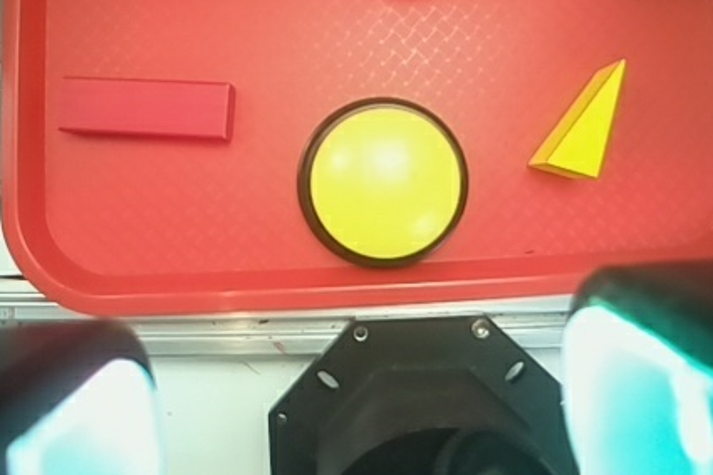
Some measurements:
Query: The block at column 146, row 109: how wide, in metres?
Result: 0.029m
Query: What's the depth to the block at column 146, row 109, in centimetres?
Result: 28.2cm
